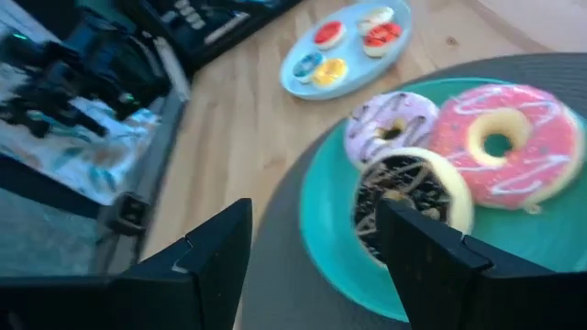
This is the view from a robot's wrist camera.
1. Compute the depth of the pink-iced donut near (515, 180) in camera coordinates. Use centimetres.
17.6
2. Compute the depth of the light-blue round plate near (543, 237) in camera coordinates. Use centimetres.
17.3
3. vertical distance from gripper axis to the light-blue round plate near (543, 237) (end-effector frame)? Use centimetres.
down: 4.5
